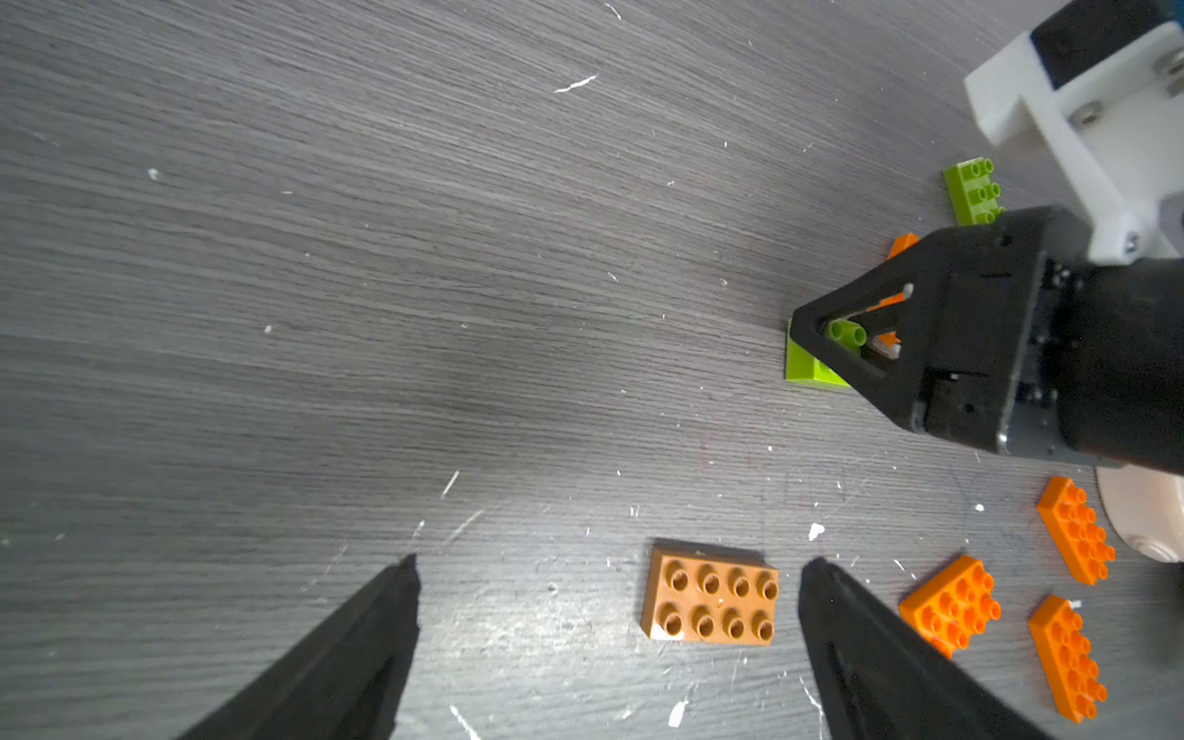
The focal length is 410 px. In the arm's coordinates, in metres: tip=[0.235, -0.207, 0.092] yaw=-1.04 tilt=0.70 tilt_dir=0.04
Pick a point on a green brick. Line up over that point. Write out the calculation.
Green brick: at (972, 189)
Spot straight below the gripper: (528, 516)
Gap right in the image ~ 0.297 m
Gap up in the image ~ 0.180 m
Image right, in the arm's axes = (cos(yaw), sin(yaw)) = (cos(-1.04), sin(-1.04)) = (0.506, -0.862)
Image up, in the arm's axes = (-sin(yaw), cos(yaw)) = (0.862, 0.506)
Move = gap right * image right + gap up * image up = 0.297 * (0.506, -0.862) + 0.180 * (0.862, 0.506) = (0.305, -0.165) m
Goal = tip + move = (0.235, -0.207) + (0.305, -0.165) = (0.540, -0.372) m
Distance to move = sqrt(0.305**2 + (-0.165)**2) = 0.347 m
Lined up before the move (within 0.02 m)? 0.347 >= 0.02, so no
